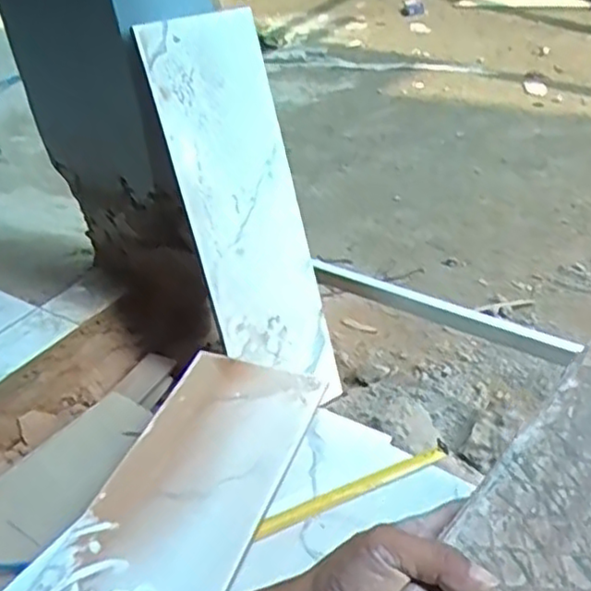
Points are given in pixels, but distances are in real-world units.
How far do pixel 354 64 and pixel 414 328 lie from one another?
151.7 cm

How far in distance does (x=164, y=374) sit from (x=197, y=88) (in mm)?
373

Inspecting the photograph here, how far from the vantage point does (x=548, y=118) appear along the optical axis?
1.808 m

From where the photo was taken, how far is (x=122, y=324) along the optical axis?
95.0 cm

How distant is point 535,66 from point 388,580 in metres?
2.078

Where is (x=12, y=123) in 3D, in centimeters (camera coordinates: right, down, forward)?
(-105.2, -64.0, 260.6)

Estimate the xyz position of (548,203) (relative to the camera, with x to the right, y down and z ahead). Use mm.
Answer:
(511, -186, 1436)

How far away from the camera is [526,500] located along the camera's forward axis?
41.7 cm

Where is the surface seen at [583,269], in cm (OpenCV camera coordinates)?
(49.6, -4.5, 122.4)

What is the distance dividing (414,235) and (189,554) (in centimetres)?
88.8

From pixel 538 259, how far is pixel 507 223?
14.0 centimetres

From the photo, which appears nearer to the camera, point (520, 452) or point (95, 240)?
point (520, 452)

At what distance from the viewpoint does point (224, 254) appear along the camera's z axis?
0.824 meters

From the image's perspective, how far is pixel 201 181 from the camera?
2.633ft

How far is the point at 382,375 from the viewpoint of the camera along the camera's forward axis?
100.4 cm

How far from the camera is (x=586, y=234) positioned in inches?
52.18

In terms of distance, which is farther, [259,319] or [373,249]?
[373,249]

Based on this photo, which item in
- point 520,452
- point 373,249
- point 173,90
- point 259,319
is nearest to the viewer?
point 520,452

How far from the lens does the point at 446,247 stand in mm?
1316

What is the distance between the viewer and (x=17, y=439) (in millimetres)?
835

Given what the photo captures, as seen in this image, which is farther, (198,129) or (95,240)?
(95,240)

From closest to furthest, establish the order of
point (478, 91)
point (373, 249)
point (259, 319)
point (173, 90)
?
point (173, 90) → point (259, 319) → point (373, 249) → point (478, 91)

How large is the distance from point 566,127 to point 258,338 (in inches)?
48.44
